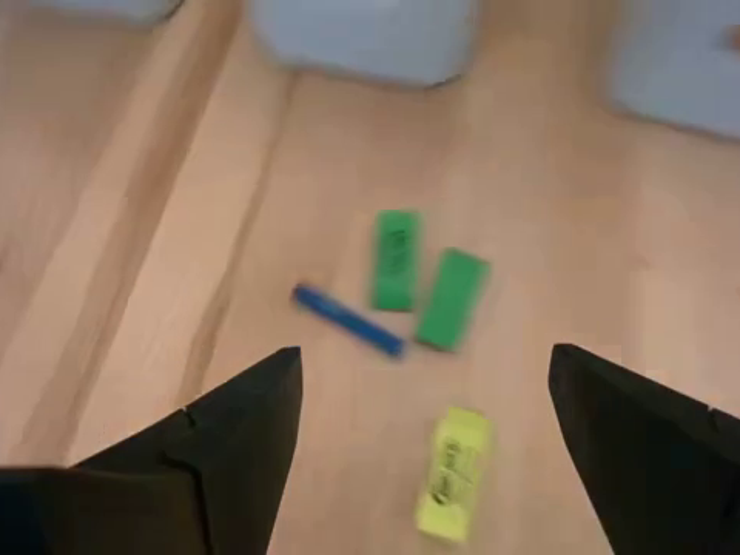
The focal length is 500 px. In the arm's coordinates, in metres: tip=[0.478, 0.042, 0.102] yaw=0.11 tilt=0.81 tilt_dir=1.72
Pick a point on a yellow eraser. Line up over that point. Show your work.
Yellow eraser: at (444, 511)
Spot straight below the gripper: (413, 438)
Gap right in the picture ≈ 0.012 m
Gap up in the picture ≈ -0.027 m
Picture right, in the arm's axes = (cos(yaw), sin(yaw)) = (cos(0.11), sin(0.11)) = (0.994, 0.110)
Picture up, in the arm's axes = (-sin(yaw), cos(yaw)) = (-0.110, 0.994)
Move = gap right × picture right + gap up × picture up = 0.012 × (0.994, 0.110) + (-0.027) × (-0.110, 0.994) = (0.015, -0.026) m
New position = tip + move = (0.478, 0.042) + (0.015, -0.026) = (0.493, 0.016) m
Distance to move = √(0.015² + (-0.026)²) = 0.030 m
Lined up to begin with (within 0.02 m)? 0.030 ≥ 0.02, so no
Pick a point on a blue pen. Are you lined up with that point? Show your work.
Blue pen: at (307, 295)
Spot straight below the gripper: (413, 438)
Gap right in the picture ≈ -0.046 m
Gap up in the picture ≈ 0.061 m
Picture right, in the arm's axes = (cos(yaw), sin(yaw)) = (cos(0.11), sin(0.11)) = (0.994, 0.110)
Picture up, in the arm's axes = (-sin(yaw), cos(yaw)) = (-0.110, 0.994)
Move = gap right × picture right + gap up × picture up = -0.046 × (0.994, 0.110) + 0.061 × (-0.110, 0.994) = (-0.052, 0.056) m
New position = tip + move = (0.478, 0.042) + (-0.052, 0.056) = (0.426, 0.098) m
Distance to move = √((-0.052)² + 0.056²) = 0.076 m
Lined up (within 0.02 m)? 0.076 ≥ 0.02, so no
